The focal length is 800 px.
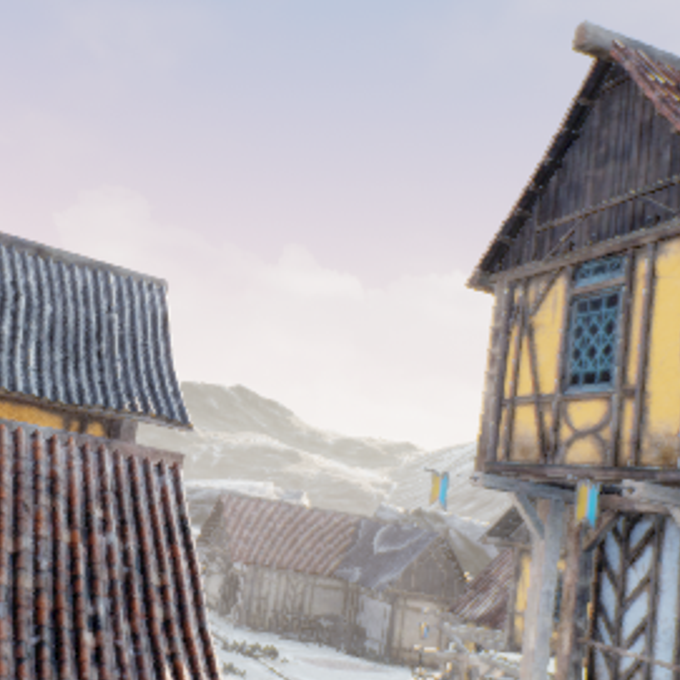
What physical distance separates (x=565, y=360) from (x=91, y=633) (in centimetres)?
715

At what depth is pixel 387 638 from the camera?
35969 mm

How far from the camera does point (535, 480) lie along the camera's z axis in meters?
11.8

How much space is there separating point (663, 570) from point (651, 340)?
3505 mm

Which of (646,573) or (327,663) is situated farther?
(327,663)

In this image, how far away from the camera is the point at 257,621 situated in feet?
122

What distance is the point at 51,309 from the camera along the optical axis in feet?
45.3

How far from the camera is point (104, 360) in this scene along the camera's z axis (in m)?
13.8

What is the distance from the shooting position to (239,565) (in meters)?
38.5

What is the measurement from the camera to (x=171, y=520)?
9523mm

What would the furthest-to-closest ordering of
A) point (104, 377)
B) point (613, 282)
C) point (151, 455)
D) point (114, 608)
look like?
point (104, 377) → point (613, 282) → point (151, 455) → point (114, 608)

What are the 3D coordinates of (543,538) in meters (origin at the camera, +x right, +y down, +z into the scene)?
(2.81, 2.92, 12.51)

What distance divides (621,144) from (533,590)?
250 inches

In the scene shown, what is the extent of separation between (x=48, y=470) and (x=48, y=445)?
375 millimetres

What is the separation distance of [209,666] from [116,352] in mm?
7058

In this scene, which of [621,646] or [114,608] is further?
[621,646]

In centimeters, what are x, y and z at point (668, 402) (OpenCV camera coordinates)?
(355, 73, 1002)

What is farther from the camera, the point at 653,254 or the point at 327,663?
the point at 327,663

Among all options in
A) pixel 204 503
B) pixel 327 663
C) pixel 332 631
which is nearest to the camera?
pixel 327 663

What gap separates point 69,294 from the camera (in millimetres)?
14308

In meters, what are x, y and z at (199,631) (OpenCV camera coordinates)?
(-1.59, 3.25, 8.72)

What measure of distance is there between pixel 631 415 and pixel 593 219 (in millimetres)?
2945

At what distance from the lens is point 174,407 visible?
13730 mm
